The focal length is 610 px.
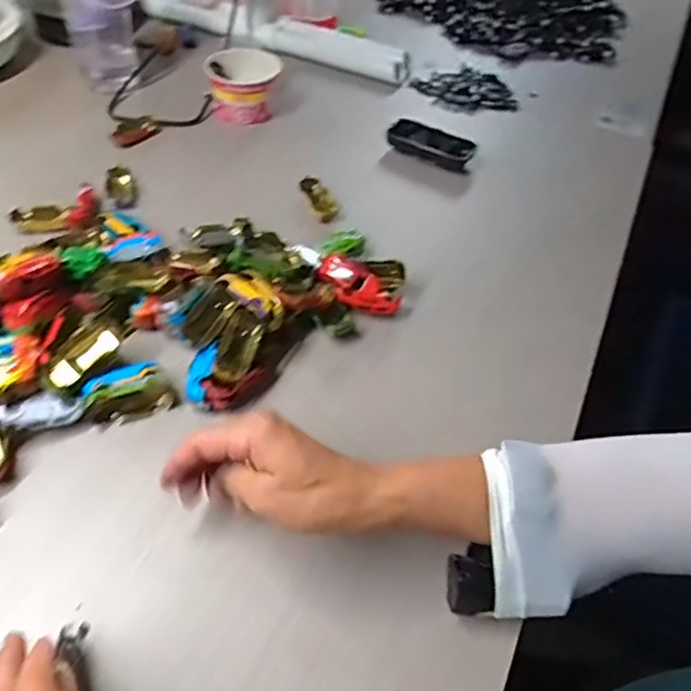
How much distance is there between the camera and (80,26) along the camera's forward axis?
0.729 meters

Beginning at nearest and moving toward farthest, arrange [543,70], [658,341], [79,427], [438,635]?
[438,635], [79,427], [543,70], [658,341]

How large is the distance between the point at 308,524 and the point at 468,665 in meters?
0.140

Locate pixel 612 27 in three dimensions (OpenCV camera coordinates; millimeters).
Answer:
(399, -477, 914)

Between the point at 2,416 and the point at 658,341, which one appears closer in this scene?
the point at 2,416

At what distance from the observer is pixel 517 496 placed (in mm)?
369

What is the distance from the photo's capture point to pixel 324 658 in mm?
403

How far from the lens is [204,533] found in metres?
0.421

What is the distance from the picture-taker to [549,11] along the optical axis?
2.979 feet

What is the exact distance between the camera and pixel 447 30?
0.964 meters

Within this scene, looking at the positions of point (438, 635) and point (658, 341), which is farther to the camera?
point (658, 341)

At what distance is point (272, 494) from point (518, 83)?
2.383ft

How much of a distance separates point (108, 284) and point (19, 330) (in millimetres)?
83

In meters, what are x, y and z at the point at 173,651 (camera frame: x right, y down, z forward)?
(-0.110, 0.195, 0.390)

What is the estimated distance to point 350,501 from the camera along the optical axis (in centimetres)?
35.7

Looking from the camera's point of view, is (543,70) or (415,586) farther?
(543,70)

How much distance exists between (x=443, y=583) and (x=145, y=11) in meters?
0.984

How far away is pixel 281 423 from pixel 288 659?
0.520 feet

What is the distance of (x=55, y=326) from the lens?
49.9 cm

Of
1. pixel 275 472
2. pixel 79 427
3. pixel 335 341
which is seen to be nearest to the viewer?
pixel 275 472

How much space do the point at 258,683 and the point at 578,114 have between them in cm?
75.8

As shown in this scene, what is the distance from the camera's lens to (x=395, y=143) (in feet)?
2.435

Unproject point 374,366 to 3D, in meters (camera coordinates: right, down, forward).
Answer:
(0.026, 0.019, 0.567)
